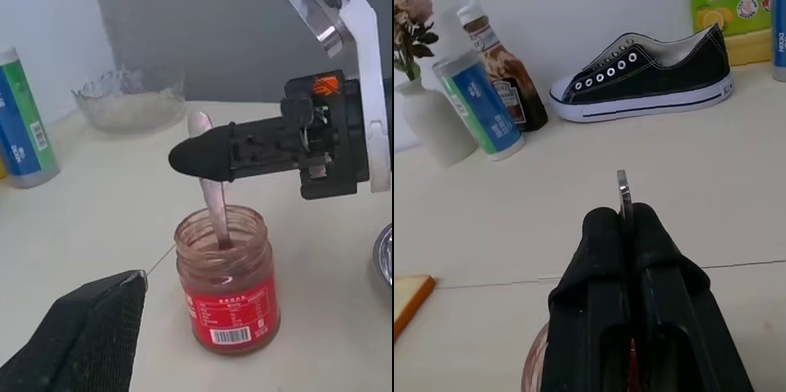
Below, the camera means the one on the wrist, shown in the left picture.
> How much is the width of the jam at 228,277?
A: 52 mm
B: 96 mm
A
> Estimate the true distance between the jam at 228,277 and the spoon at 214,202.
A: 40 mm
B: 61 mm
A
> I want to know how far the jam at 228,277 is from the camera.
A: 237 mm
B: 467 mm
A
